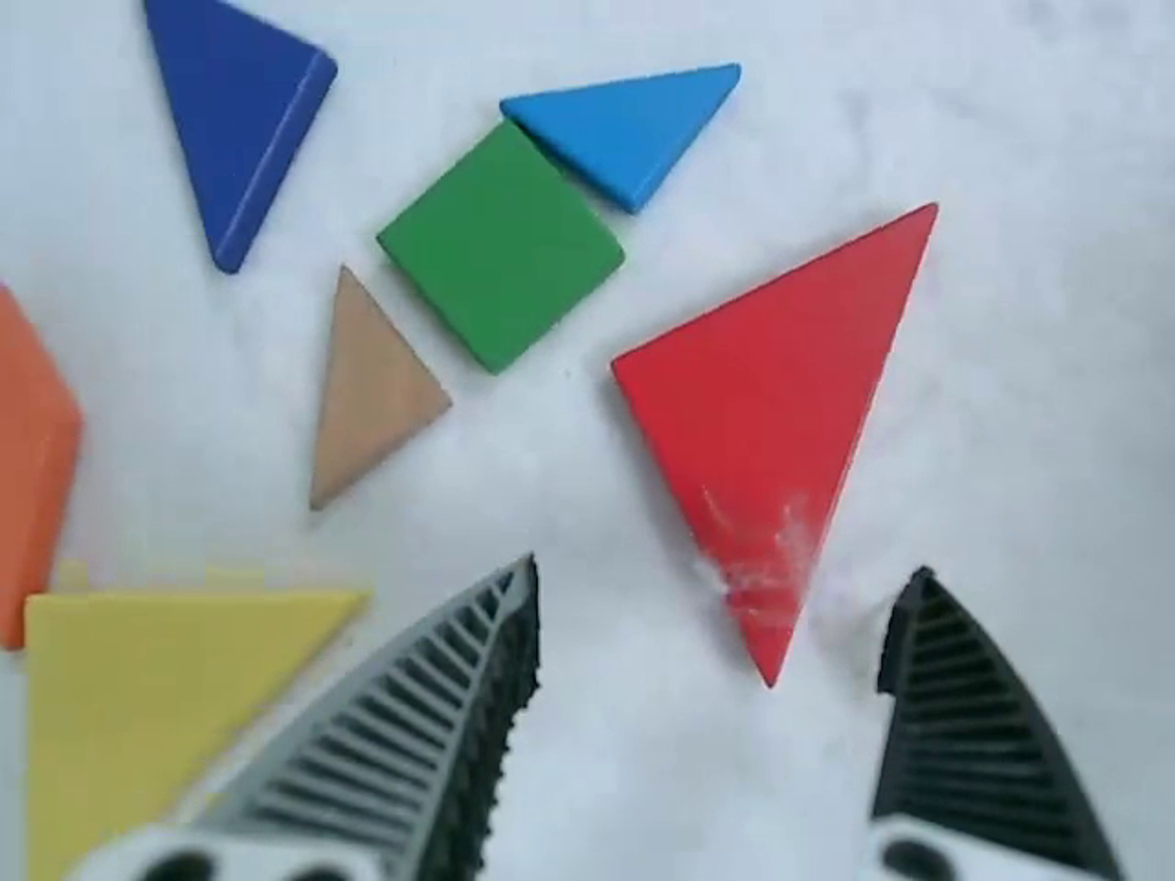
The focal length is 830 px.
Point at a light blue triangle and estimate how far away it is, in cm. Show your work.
Position in the image: (628, 125)
Endpoints: (619, 81), (639, 210)
Size in pixels = √((639 − 619)² + (210 − 81)²) = 131 px
Real size ≈ 2.4 cm
Distance = focal length × real size / size in pixels = 830 × 2.4 / 131 = 15.2 cm
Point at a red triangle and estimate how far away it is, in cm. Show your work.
Position in the image: (790, 413)
Endpoints: (612, 363), (855, 446)
Size in pixels = √((855 − 612)² + (446 − 363)²) = 257 px
Real size ≈ 4.8 cm
Distance = focal length × real size / size in pixels = 830 × 4.8 / 257 = 15.5 cm
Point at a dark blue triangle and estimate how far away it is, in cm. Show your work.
Position in the image: (235, 109)
Endpoints: (178, 140), (323, 99)
Size in pixels = √((323 − 178)² + (140 − 99)²) = 151 px
Real size ≈ 3.0 cm
Distance = focal length × real size / size in pixels = 830 × 3.0 / 151 = 16.5 cm
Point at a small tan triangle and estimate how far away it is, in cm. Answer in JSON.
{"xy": [369, 384], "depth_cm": 16.0}
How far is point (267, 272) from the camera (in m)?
0.169
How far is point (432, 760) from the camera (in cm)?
8.7
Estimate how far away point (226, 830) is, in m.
0.075
